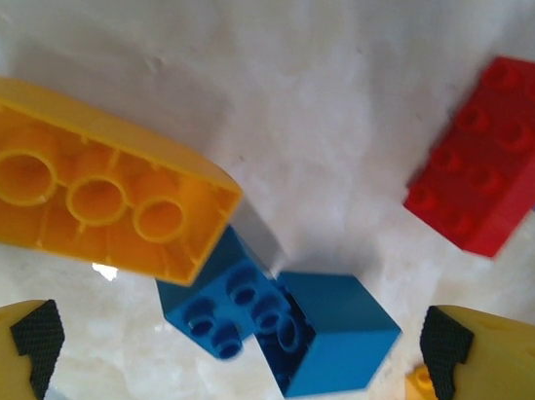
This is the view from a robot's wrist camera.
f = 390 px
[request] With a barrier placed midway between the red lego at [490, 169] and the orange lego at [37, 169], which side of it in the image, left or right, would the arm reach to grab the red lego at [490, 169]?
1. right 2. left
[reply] 1. right
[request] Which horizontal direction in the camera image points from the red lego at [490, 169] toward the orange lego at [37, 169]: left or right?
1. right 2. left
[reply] 2. left
